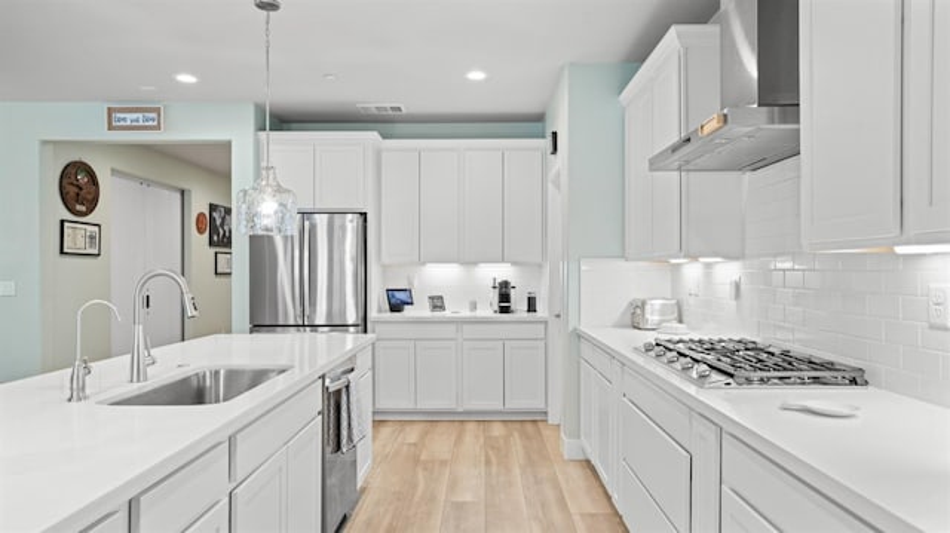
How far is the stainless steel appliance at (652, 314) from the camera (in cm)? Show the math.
Edges: (630, 314), (679, 313)
Actual size ≈ 30.9 cm
Apparent size = √((679 - 630)² + (314 - 313)²) = 49 px
Focal length ≈ 610 px
Distance = focal length · actual size / apparent size = 610 · 30.9 / 49 = 384.7 cm
